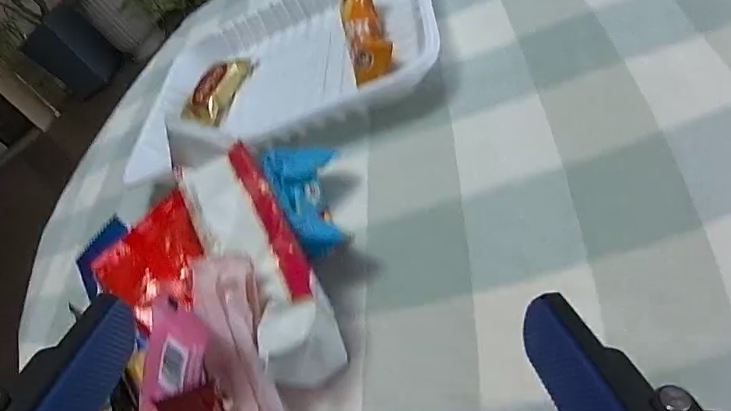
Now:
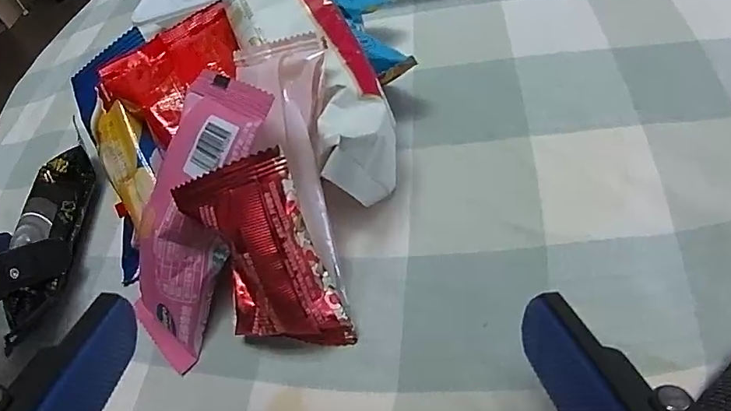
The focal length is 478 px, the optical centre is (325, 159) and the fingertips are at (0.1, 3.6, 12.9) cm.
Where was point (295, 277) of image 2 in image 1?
out of view
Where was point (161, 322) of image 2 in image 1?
out of view
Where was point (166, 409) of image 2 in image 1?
out of view
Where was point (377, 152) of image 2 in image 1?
[314, 347]
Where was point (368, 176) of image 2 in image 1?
[313, 361]
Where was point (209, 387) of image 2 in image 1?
out of view
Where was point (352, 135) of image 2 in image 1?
[279, 350]
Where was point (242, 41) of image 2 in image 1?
[199, 235]
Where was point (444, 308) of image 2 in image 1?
out of view
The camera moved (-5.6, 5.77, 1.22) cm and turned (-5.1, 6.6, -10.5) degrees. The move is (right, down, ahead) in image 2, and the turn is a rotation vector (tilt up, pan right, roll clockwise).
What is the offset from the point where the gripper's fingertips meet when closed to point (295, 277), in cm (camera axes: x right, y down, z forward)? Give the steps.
In image 1: out of view, so can't triangulate
Depth ≈ 14.4 cm
Right of the camera = (x - centre x) * depth / focal length = (295 - 325) * 14.4 / 478 = -0.9 cm
Down from the camera = (y - centre y) * depth / focal length = (277 - 159) * 14.4 / 478 = 3.6 cm
Offset = (right, down, depth) - fingertips = (-0.9, 3.6, 14.4) - (0.1, 3.6, 12.9) = (-1.0, 0.0, 1.5) cm
Would the fingertips close on that exact spot? maybe
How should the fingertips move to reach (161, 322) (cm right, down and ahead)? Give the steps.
In image 1: out of view, so can't triangulate
Depth ≈ 17.8 cm
Right of the camera ≈ -6.7 cm
Down from the camera ≈ 6.6 cm
Offset = (right, down, depth) - fingertips = (-6.7, 6.6, 17.8) - (0.1, 3.6, 12.9) = (-6.8, 3.0, 4.9) cm
Would the fingertips close on that exact spot? no
